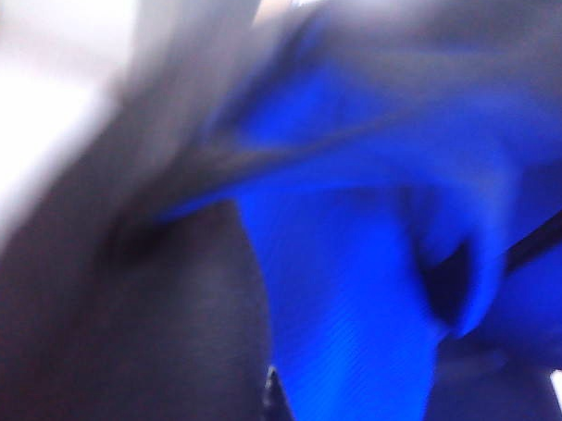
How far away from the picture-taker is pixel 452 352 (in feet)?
1.852

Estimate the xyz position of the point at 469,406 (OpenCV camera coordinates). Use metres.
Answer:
(0.241, 0.251, 0.532)

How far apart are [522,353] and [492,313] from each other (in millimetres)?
95

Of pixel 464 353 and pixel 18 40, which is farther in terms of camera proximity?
pixel 464 353

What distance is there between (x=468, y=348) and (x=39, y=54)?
58.7 centimetres

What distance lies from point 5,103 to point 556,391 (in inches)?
27.85

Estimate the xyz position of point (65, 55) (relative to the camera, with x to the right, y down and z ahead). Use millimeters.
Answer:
(-115, -83, 228)

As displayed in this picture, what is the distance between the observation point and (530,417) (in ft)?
1.786

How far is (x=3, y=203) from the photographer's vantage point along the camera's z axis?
185mm

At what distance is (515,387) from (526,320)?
0.116m

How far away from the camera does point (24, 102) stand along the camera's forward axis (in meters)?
0.212

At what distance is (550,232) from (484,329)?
0.188 m

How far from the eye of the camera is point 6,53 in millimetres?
222

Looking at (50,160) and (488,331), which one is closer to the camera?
(50,160)

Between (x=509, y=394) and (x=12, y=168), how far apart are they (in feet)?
2.033

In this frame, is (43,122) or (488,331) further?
(488,331)

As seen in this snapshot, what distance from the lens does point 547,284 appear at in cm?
46.6

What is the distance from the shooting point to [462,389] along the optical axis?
0.542 metres

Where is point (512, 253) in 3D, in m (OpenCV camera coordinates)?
(0.254, 0.047, 0.456)

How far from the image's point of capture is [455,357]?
563mm

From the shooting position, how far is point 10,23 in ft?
0.710
